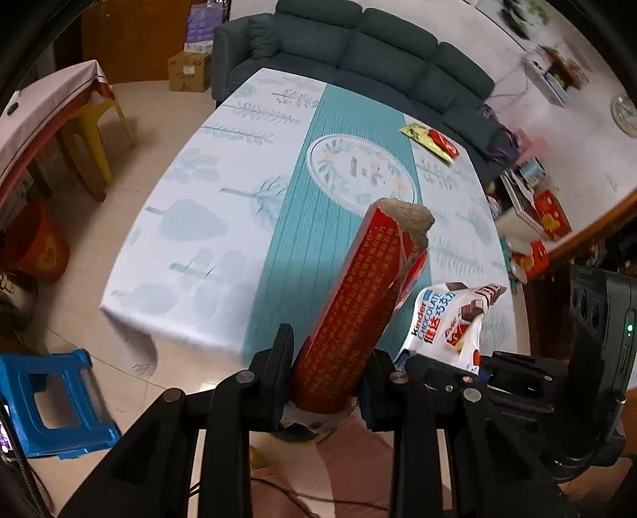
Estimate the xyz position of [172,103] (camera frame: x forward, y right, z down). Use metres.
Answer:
(1.255, -1.066, -1.212)

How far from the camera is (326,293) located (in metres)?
0.27

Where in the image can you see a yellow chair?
(92, 136)

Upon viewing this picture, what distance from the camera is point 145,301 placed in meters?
0.21

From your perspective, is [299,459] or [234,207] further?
[299,459]

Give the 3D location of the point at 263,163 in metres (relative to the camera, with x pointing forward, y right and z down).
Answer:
(0.329, -0.079, -0.153)

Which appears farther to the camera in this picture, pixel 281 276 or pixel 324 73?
pixel 324 73

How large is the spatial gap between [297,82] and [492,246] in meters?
0.60

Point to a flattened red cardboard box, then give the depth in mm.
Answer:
[358, 303], 77 mm

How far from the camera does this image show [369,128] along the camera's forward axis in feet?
1.51

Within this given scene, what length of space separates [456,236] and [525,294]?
6.286 feet

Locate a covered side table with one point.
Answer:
(36, 116)

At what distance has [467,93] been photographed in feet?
4.16

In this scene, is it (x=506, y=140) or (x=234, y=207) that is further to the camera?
(x=506, y=140)

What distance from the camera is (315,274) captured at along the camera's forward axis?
0.917ft

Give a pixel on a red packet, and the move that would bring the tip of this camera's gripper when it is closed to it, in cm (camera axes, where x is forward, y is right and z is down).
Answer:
(446, 143), offset (36.8, 32.3, -35.0)

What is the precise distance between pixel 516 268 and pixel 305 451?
174.4cm

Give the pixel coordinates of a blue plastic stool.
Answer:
(52, 403)

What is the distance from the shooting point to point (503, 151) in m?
1.13

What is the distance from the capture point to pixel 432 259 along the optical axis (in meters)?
0.35

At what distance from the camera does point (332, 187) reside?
34.6 centimetres

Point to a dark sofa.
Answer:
(358, 52)

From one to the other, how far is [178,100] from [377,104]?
5.366 ft
